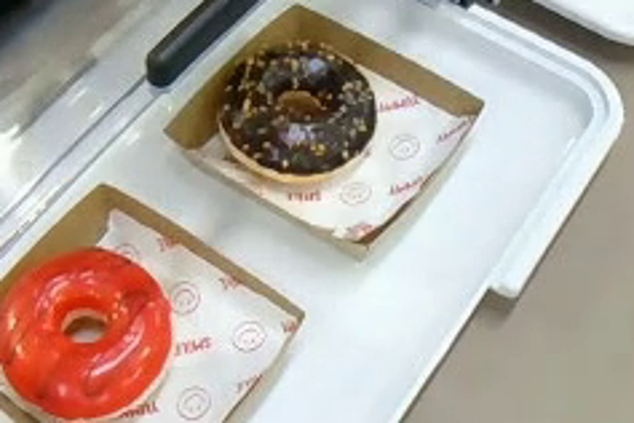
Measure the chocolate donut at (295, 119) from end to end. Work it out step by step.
True size ≈ 9.0 cm
Endpoints: (228, 78), (365, 147)
Size in the image = √((365 - 228)² + (147 - 78)²) = 153 px
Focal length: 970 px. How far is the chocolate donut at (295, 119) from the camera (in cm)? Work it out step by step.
Distance from the camera = focal length × true size / size in the image = 970 × 9.0 / 153 = 57.1 cm
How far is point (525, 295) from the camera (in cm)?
54.6
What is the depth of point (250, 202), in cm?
54.5
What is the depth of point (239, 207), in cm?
54.3
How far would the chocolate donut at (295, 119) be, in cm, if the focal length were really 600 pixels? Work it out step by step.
Distance from the camera = focal length × true size / size in the image = 600 × 9.0 / 153 = 35.3 cm
